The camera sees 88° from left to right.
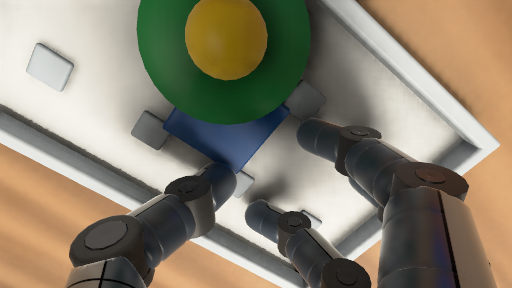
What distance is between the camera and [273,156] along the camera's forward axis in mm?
138

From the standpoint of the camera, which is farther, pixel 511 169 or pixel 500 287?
pixel 500 287

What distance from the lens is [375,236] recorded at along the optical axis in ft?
0.48

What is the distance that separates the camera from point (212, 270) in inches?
7.35

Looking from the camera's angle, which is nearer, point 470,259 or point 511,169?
point 470,259

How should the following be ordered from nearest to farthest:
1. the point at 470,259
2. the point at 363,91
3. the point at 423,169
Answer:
the point at 470,259, the point at 423,169, the point at 363,91

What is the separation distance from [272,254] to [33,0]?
175mm

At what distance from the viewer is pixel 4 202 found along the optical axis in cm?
16.0

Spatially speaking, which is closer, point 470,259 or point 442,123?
point 470,259

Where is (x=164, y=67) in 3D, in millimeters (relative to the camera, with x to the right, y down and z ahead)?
(-33, -27, 95)

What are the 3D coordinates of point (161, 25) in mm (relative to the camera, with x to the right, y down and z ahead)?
(-32, -41, 91)

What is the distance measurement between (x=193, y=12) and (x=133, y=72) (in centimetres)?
5.5

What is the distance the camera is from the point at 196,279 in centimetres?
19.1

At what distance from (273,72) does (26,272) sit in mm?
223

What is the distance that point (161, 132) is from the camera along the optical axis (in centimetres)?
12.9

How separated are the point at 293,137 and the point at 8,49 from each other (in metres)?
0.13

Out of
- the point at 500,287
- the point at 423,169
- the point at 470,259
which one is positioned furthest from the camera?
the point at 500,287

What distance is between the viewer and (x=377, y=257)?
18.2 centimetres

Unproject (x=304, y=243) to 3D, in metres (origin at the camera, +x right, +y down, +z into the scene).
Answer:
(0.021, 0.043, 0.113)

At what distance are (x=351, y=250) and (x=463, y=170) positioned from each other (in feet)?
0.23

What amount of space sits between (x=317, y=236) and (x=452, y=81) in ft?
0.33

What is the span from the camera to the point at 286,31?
0.313ft

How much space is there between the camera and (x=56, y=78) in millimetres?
117
